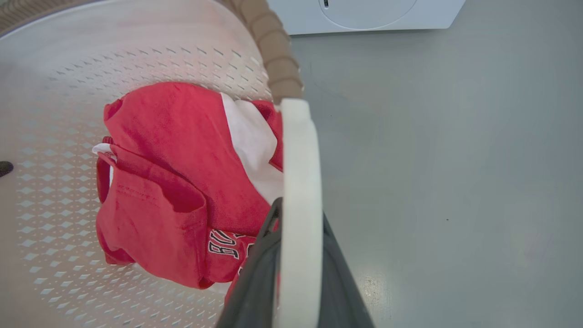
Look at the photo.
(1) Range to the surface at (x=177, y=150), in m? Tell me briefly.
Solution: The range from the camera to the surface at (x=177, y=150) is 0.167 meters.
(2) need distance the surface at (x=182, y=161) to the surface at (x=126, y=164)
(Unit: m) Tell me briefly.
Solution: The distance separating the surface at (x=182, y=161) and the surface at (x=126, y=164) is roughly 0.049 meters.
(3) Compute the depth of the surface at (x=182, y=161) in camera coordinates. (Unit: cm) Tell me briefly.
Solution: The surface at (x=182, y=161) has a depth from the camera of 16.6 centimeters.
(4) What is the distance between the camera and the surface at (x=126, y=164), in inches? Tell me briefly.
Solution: Seen from the camera, the surface at (x=126, y=164) lies at a depth of 6.8 inches.
